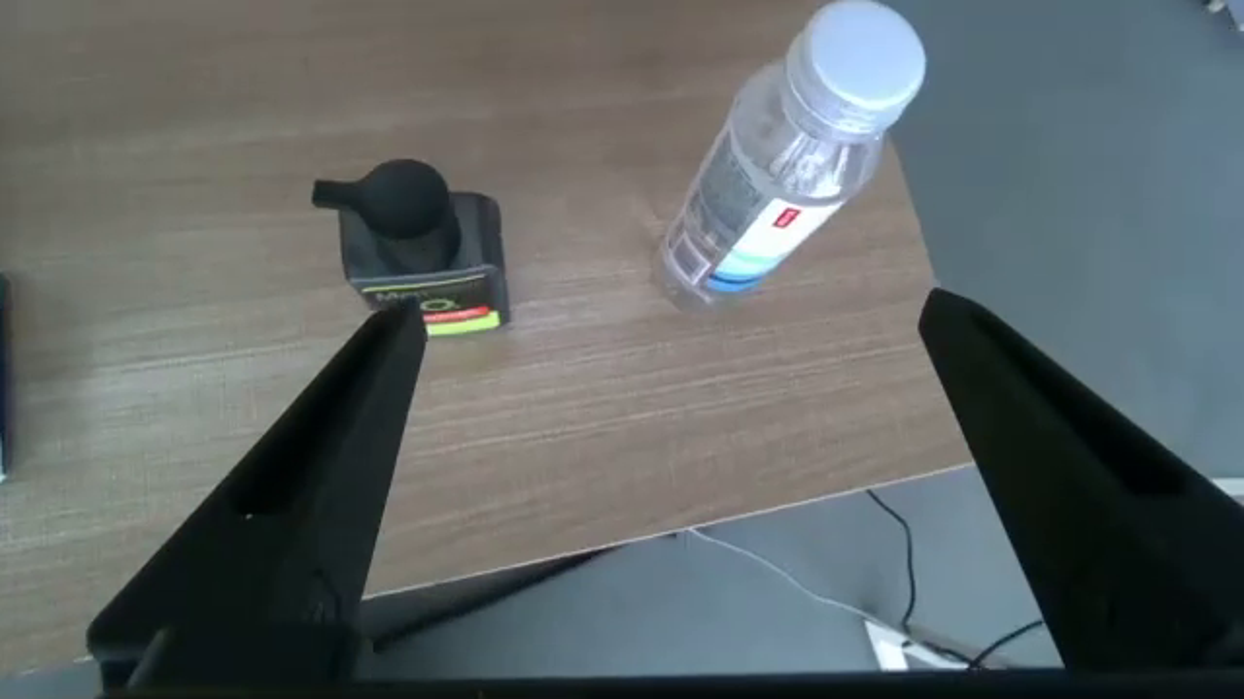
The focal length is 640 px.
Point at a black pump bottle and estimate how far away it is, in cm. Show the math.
Position in the image: (422, 247)
Opposite edges: (341, 256), (499, 239)
Span in pixels = √((499 - 341)² + (256 - 239)²) = 159 px
Actual span ≈ 6.2 cm
Depth = focal length × actual span / span in pixels = 640 × 6.2 / 159 = 25.0 cm
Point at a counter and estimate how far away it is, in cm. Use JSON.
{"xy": [195, 447], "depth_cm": 32.2}
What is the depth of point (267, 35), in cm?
37.1
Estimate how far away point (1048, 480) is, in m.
0.087
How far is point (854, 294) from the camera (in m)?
0.389
